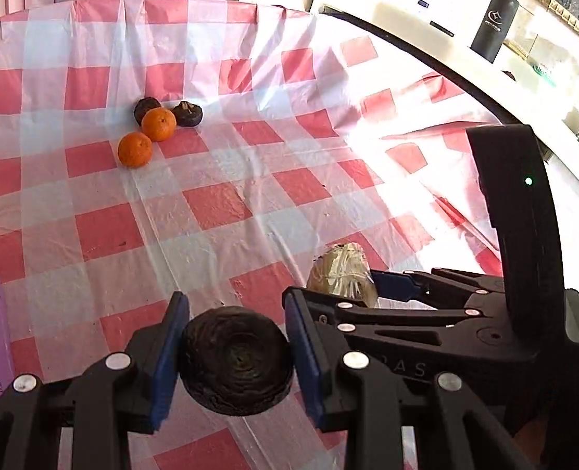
Q: Give a pixel on a dark wrinkled round fruit, and its distance along the optical axis in metres.
A: [235, 359], 0.092 meters
